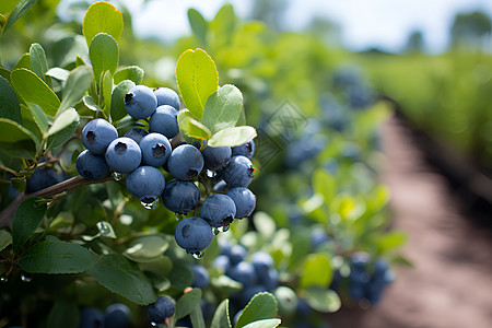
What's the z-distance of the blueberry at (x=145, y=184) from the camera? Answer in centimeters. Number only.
22.3

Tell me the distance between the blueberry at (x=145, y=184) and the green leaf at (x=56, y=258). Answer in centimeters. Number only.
5.1

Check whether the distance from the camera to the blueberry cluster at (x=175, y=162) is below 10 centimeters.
No

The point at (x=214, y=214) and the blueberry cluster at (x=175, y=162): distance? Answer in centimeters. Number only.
2.6

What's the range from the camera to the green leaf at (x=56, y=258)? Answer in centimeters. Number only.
23.6

